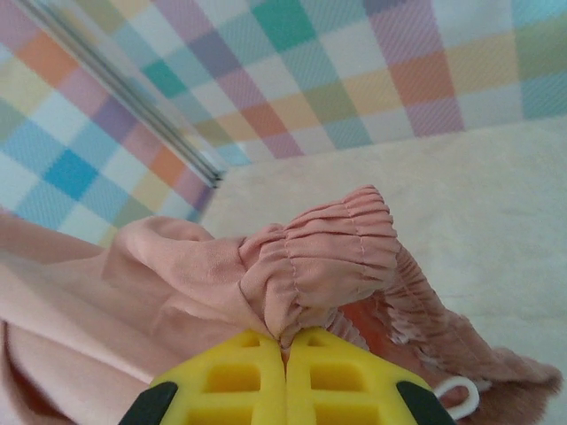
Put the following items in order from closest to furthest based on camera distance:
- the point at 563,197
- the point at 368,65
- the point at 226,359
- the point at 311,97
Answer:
the point at 226,359, the point at 563,197, the point at 368,65, the point at 311,97

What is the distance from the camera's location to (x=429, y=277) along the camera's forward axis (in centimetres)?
50.0

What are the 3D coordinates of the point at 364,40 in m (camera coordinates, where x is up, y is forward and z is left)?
(0.276, 0.551, -0.136)

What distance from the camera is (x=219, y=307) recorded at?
0.09m

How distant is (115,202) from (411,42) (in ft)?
2.34

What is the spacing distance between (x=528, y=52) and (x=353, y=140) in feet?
1.08

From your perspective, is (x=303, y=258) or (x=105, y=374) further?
(x=105, y=374)

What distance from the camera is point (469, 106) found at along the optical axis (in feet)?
1.90

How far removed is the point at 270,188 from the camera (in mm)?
837

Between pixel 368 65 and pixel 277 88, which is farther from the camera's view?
pixel 277 88

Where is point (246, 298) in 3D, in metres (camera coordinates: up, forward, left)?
(-0.021, 0.087, 0.008)

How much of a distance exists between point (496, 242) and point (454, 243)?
0.173ft

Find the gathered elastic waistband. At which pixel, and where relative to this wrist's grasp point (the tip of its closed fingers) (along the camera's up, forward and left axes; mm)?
[323,261], offset (23, -7, -9)

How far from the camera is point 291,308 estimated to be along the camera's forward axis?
8.4 cm

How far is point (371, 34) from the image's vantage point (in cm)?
53.9

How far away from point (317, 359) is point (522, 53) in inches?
23.22

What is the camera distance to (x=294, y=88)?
682 millimetres

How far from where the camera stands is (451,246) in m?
0.51
